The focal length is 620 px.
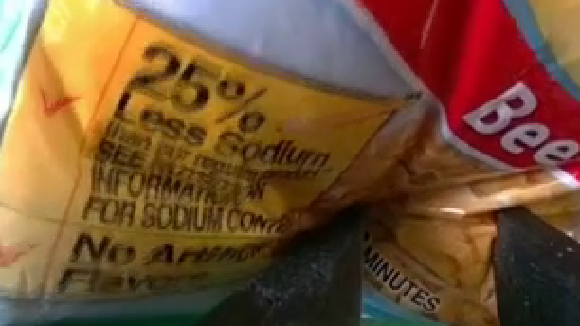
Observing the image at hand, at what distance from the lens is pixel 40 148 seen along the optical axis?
0.069 metres

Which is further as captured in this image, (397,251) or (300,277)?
(397,251)

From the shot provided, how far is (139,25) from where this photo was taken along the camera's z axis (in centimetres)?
6.3

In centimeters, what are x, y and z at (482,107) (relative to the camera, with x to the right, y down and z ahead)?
(2.5, -0.7, 7.8)

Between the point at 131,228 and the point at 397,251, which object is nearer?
the point at 131,228

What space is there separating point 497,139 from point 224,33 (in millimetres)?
41

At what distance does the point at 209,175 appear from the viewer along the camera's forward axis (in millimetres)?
76

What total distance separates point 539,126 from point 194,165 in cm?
4.6

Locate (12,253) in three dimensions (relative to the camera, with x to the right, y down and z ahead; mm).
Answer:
(-31, 10, 75)

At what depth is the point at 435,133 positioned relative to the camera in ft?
0.268

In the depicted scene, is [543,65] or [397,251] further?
[397,251]

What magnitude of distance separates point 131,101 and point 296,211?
0.096 feet

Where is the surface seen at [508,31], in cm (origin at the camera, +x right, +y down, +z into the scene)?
(2.7, -1.6, 7.1)

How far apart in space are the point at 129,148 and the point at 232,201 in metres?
0.015

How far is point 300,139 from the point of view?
0.249ft

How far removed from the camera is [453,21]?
0.070 meters

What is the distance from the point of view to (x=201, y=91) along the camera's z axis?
6.8 cm

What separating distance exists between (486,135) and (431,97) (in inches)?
0.42

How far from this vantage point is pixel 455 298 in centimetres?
10.0

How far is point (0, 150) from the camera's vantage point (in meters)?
0.070
